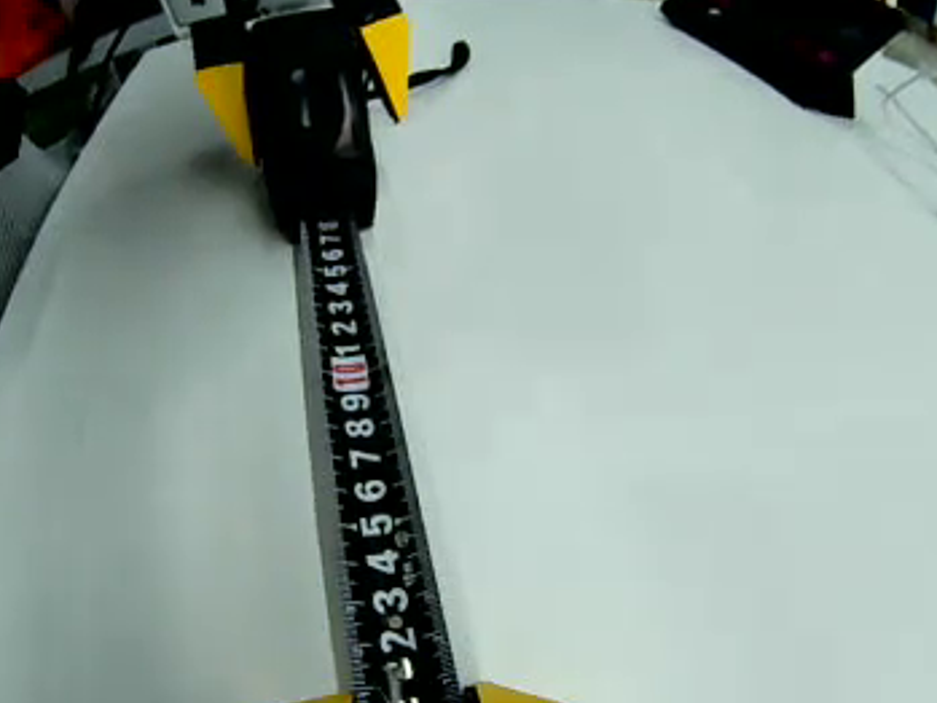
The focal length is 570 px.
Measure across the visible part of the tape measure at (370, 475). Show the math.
Actual size ~ 2.6 cm
Opposite edges: (317, 488), (409, 467)
Size in pixels = sqrt((409 - 317)**2 + (488 - 467)**2) = 94 px
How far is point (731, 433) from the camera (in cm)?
15.9
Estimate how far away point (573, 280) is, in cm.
20.4
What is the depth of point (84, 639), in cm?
13.8
